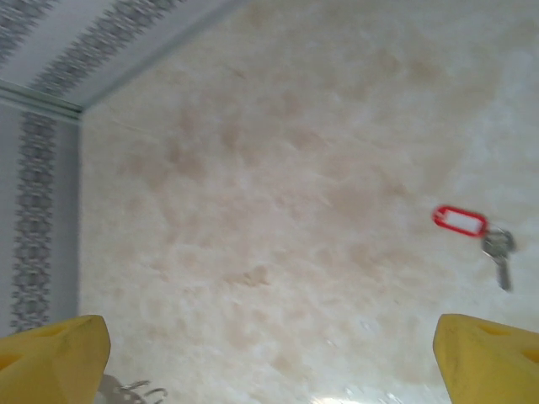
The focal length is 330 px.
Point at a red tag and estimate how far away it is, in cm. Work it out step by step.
Pixel: (465, 222)
Opposite edges: (457, 231), (463, 209)
Size in the image = sqrt((463 - 457)**2 + (231 - 209)**2) = 23 px
Physical size ~ 2.2 cm
Depth = focal length * physical size / size in the image = 330 * 2.2 / 23 = 31.6 cm
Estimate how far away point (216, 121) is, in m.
0.538
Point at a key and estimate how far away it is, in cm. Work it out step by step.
Pixel: (498, 241)
Opposite edges: (498, 229), (498, 284)
Size in the image = 284 - 229 = 55 px
Physical size ~ 5.0 cm
Depth = focal length * physical size / size in the image = 330 * 5.0 / 55 = 30.0 cm
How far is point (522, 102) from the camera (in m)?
0.303
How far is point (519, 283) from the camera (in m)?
0.292
